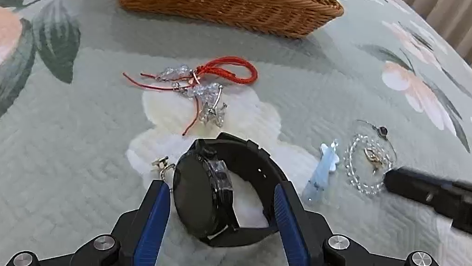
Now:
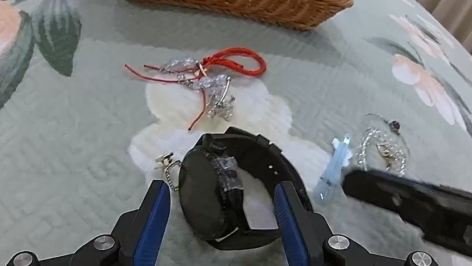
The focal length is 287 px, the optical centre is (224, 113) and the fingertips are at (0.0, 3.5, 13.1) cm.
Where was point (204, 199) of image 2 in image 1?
[198, 200]
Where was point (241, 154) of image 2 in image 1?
[232, 158]
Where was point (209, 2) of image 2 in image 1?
[203, 11]
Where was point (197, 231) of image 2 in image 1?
[191, 229]
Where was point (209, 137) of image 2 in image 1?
[201, 142]
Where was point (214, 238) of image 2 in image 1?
[206, 236]
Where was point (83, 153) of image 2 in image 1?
[84, 155]
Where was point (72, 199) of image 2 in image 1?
[73, 198]
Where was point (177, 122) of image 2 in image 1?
[172, 128]
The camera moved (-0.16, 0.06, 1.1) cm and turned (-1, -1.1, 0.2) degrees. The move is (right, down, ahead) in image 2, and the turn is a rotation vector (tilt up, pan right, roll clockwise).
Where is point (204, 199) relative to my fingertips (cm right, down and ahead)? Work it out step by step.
In image 1: (198, 200)
Lens distortion: small
With the camera's turn undone = (198, 200) rotated by (1, 1.1, -0.2) degrees = (204, 195)
Shift in y = 195 − 199 = -4 px, too small to triangulate
Estimated depth ≈ 12.4 cm
Right of the camera ≈ -0.9 cm
Down from the camera ≈ 3.9 cm
From the fingertips = (right, down, depth) − fingertips = (-0.9, 3.9, 12.4) − (0.0, 3.5, 13.1) = (-0.9, 0.4, -0.7) cm
Between the fingers? yes
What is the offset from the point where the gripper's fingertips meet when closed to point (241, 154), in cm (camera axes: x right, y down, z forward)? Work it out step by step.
In image 1: (232, 158)
Lens distortion: small
With the camera's turn undone = (232, 158) rotated by (1, 1.1, -0.2) degrees = (238, 153)
Shift in x = 238 − 241 = -3 px, too small to triangulate
Estimated depth ≈ 16.1 cm
Right of the camera = (x − centre x) × depth ÷ focal length = (241 − 224) × 16.1 ÷ 287 = 1.0 cm
Down from the camera = (y − centre y) × depth ÷ focal length = (154 − 113) × 16.1 ÷ 287 = 2.3 cm
From the fingertips = (right, down, depth) − fingertips = (1.0, 2.3, 16.1) − (0.0, 3.5, 13.1) = (1.0, -1.2, 3.0) cm
Between the fingers? no
